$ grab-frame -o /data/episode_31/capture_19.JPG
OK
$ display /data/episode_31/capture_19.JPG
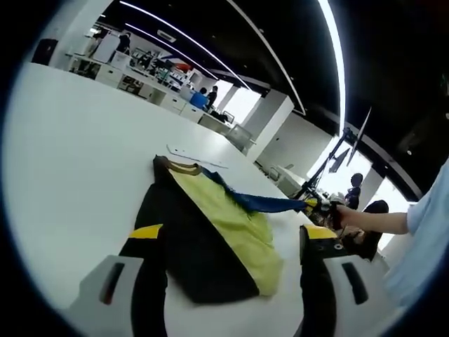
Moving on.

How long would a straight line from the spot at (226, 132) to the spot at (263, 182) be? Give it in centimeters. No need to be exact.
Around 248 cm
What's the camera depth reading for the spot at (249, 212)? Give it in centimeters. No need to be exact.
Around 40 cm
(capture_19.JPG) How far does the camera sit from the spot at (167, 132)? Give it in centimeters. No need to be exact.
Around 58 cm
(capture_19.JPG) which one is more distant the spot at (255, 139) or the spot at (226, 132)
The spot at (255, 139)
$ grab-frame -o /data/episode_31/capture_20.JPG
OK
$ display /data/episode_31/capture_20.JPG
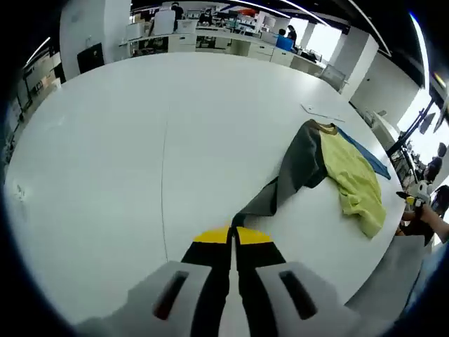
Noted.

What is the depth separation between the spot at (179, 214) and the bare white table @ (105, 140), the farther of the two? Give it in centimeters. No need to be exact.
Around 4 cm
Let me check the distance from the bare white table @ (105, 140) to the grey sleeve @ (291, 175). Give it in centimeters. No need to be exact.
Around 40 cm
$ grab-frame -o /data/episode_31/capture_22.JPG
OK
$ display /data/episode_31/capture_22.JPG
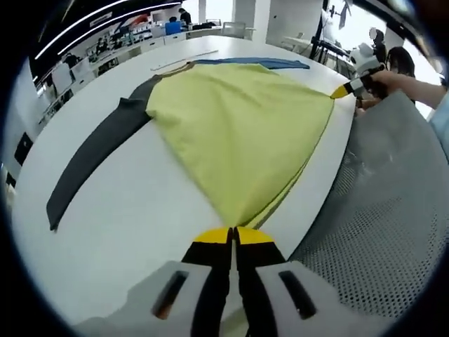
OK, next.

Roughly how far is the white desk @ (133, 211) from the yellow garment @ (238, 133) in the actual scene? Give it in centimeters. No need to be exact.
Around 16 cm
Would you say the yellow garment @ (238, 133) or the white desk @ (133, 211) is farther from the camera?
The yellow garment
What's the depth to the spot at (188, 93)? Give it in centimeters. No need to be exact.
Around 26 cm
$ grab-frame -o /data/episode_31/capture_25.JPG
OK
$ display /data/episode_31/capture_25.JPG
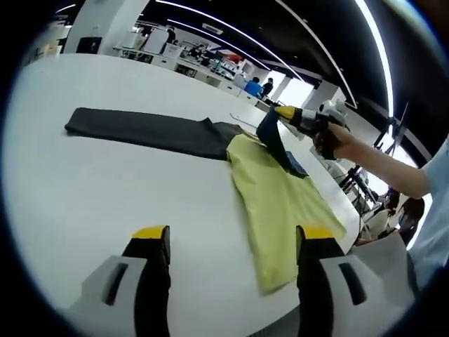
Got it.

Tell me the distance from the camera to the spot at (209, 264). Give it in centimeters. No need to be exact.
Around 12 cm
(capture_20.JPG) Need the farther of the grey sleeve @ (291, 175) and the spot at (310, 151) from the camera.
The spot at (310, 151)
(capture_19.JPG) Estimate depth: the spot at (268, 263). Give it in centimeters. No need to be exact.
Around 22 cm
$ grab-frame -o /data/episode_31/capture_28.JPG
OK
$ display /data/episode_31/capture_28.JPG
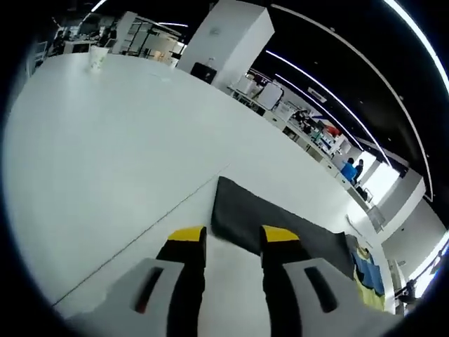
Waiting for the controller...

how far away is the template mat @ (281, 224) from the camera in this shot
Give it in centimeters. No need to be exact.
Around 18 cm
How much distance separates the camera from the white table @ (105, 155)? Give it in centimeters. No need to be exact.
Around 11 cm
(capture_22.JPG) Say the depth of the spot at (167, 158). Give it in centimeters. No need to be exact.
Around 18 cm
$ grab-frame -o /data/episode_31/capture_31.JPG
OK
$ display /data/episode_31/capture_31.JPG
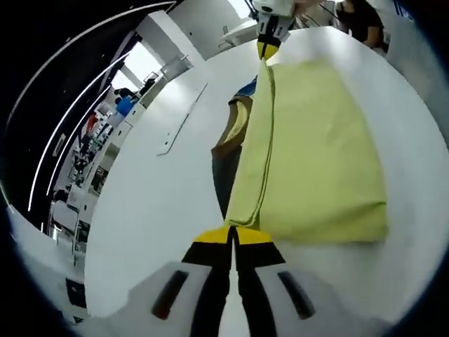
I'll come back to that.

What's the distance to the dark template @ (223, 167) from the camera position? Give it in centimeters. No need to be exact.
Around 21 cm
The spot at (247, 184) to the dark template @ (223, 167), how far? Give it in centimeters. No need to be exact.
Around 6 cm
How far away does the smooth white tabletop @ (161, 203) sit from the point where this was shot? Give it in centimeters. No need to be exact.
Around 24 cm
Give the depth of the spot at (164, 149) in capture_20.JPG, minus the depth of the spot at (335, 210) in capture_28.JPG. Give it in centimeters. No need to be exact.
-12 cm
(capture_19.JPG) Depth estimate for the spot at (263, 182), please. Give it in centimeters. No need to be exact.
Around 84 cm
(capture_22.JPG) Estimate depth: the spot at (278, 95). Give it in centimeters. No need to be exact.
Around 26 cm
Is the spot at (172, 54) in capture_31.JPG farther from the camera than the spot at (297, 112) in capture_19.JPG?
No
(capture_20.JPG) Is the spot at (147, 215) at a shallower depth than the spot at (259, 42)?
Yes
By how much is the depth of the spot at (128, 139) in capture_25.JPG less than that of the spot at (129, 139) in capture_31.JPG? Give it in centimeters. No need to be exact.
48 cm
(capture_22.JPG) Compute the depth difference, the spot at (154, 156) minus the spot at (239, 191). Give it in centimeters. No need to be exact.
Around 3 cm
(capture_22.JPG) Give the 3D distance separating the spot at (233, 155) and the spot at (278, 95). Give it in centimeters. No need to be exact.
Around 18 cm
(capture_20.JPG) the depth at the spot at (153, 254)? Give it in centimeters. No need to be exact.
Around 15 cm
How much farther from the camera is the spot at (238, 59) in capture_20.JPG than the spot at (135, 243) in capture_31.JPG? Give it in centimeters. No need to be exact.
45 cm
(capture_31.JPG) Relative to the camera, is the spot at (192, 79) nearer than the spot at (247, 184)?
No
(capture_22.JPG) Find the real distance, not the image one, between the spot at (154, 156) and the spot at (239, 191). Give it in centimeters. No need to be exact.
Around 12 cm
